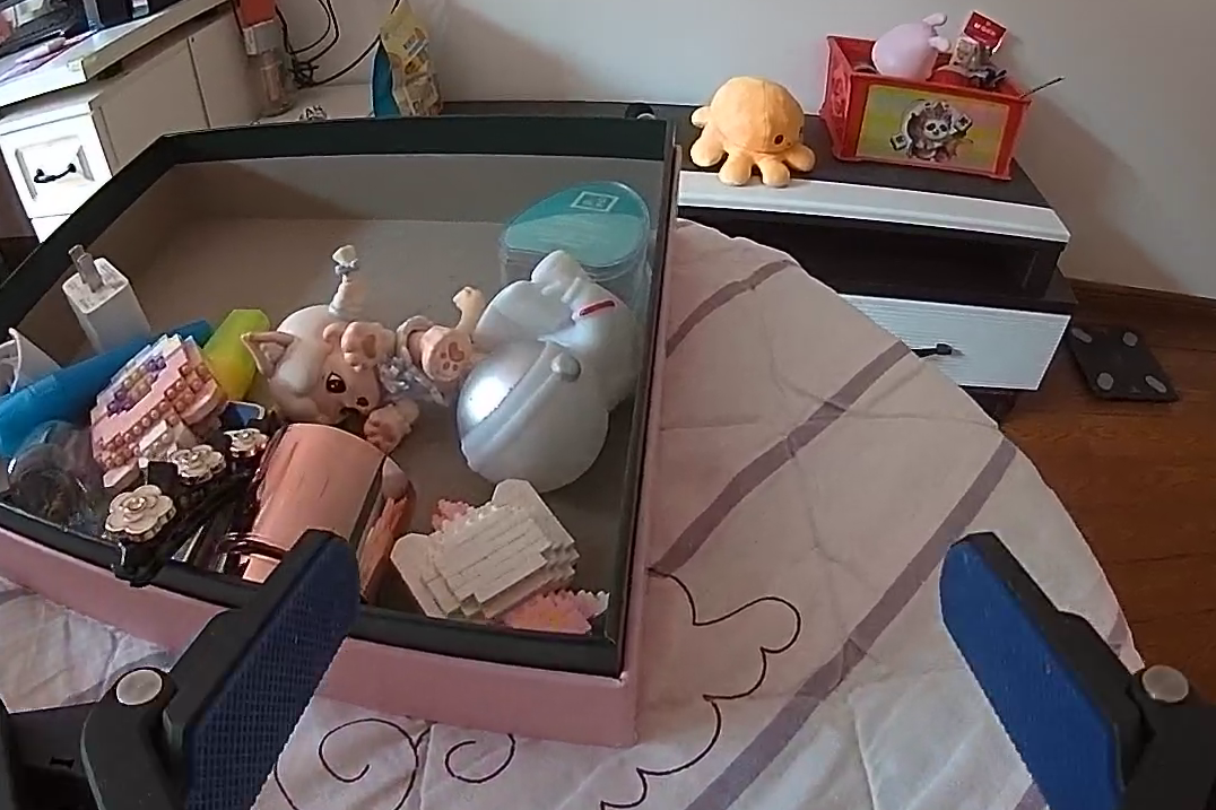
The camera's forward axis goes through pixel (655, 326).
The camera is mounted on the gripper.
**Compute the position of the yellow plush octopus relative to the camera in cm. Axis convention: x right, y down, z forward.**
(15.4, -31.7, 98.6)

